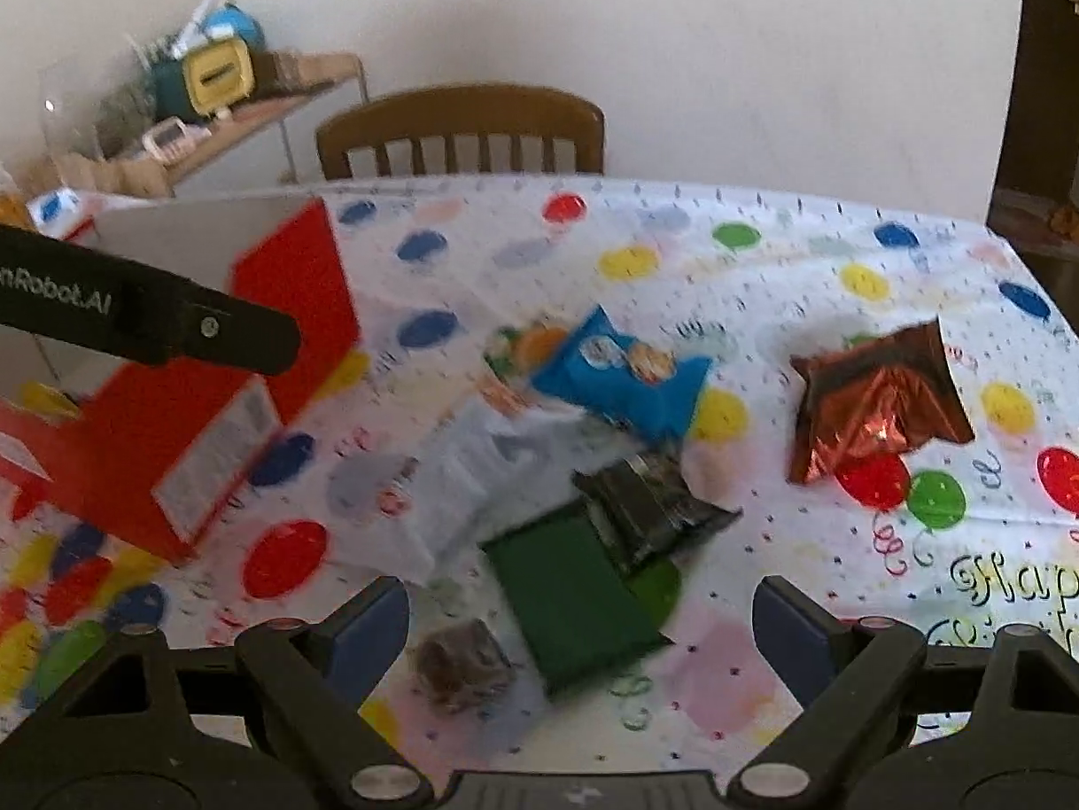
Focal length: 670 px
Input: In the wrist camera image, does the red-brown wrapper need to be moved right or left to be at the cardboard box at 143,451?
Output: Left
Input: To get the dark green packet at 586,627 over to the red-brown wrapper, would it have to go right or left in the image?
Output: Right
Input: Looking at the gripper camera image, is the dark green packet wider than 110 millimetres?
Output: No
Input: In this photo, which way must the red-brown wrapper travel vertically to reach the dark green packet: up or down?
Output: Down
